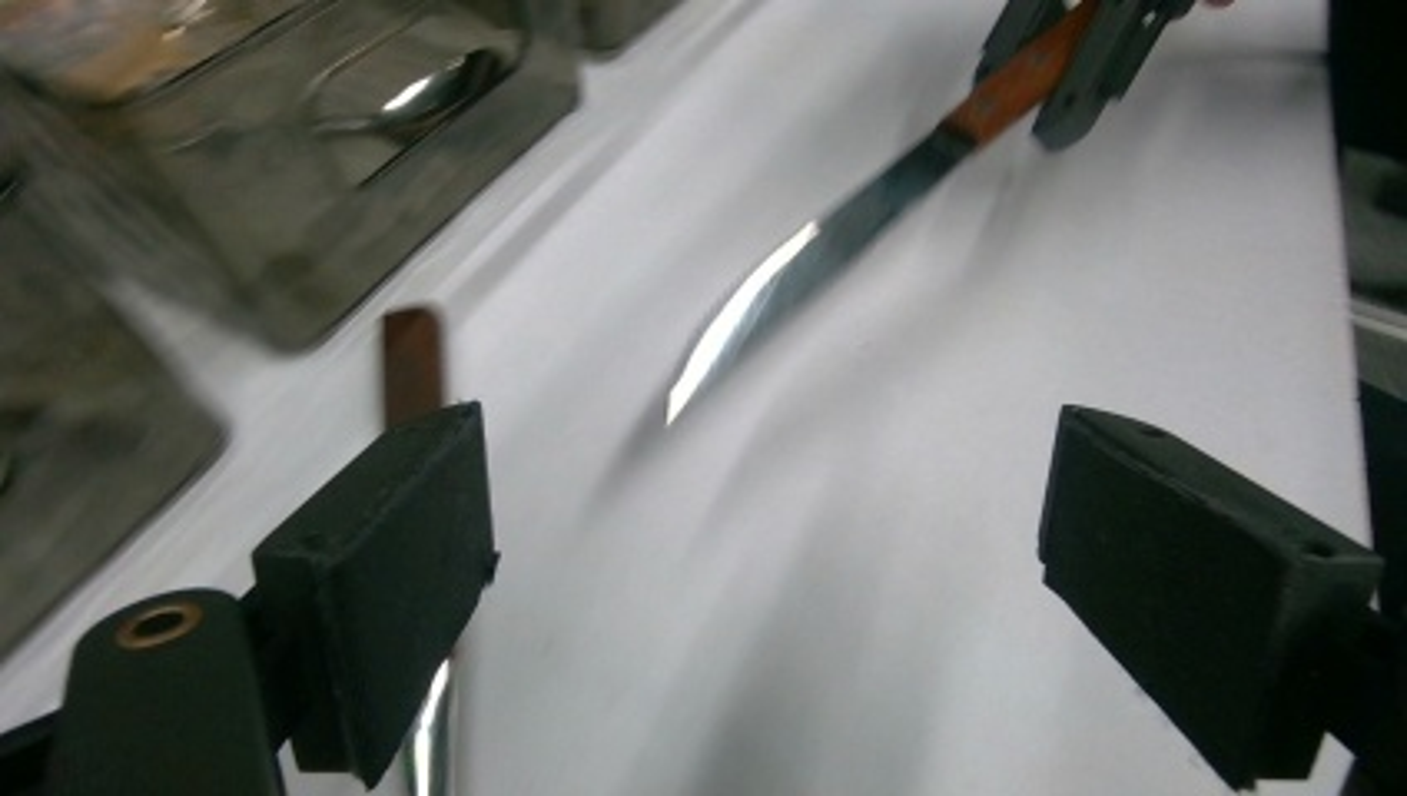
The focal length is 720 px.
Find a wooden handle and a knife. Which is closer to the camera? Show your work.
Wooden handle: at (1017, 87), depth ≈ 19.3 cm
Knife: at (798, 283), depth ≈ 21.8 cm
Comparison: 19.3 < 21.8
Closer: wooden handle
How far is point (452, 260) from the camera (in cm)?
22.0
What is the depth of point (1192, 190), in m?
0.251
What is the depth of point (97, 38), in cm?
29.2
